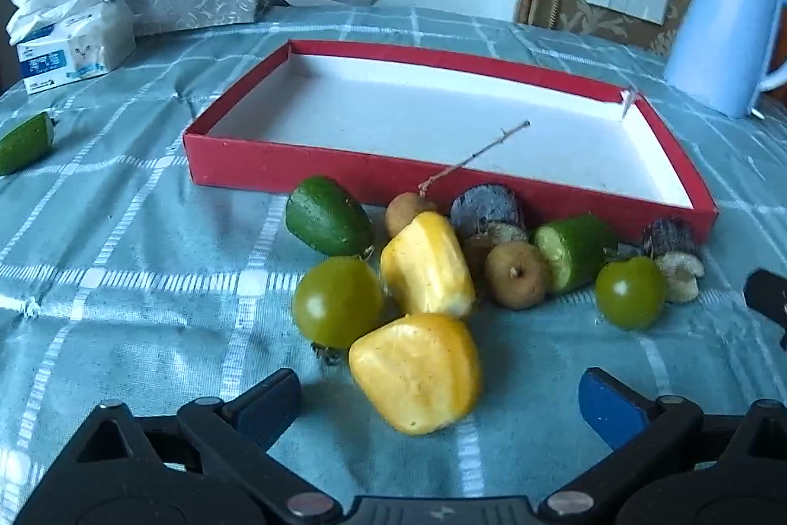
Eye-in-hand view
**Where should a robot be, left or right of the blue kettle, to pull it away from the side edge of the picture it's nearest?
1) left
2) right**
1

**Which border of the frame, right or left, lies furthest from the blue kettle?
1) right
2) left**
2

**A horizontal line sweeps up the photo from the bottom edge. Which of the round green fruit @ (338, 302) or the blue kettle does it touch first?
1) the round green fruit
2) the blue kettle**
1

**Dragging both straight at the camera, does the blue kettle reach it before the green oval fruit @ (328, 215)?
1) yes
2) no**
2

